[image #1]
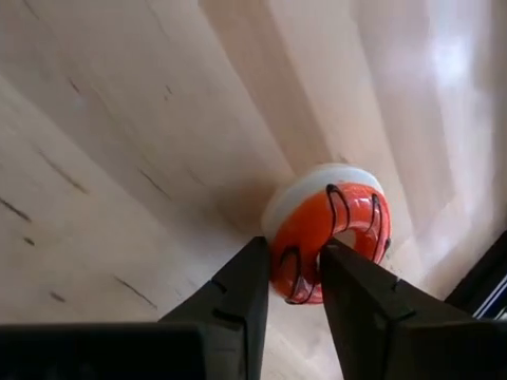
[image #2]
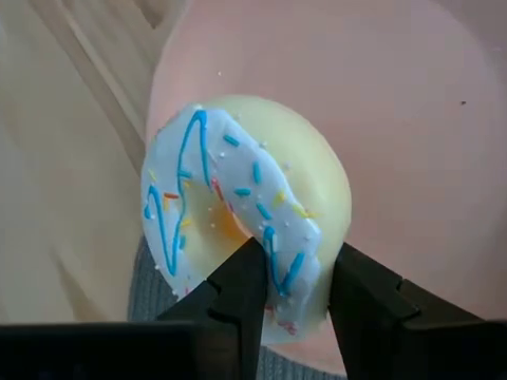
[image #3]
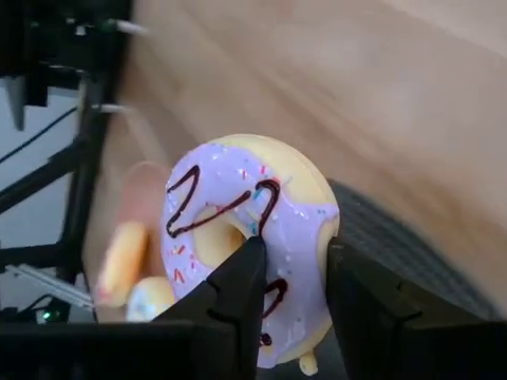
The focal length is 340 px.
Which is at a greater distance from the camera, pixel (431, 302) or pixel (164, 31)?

pixel (164, 31)

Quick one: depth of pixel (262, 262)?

8.9 centimetres

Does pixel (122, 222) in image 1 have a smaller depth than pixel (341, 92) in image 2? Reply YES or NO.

YES

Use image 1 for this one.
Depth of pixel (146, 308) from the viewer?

11.2 centimetres

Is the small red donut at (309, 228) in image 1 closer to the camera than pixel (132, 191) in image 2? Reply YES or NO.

YES

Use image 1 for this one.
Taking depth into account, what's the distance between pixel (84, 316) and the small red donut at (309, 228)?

7.1 centimetres

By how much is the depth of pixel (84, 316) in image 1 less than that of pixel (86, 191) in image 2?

11.5 centimetres

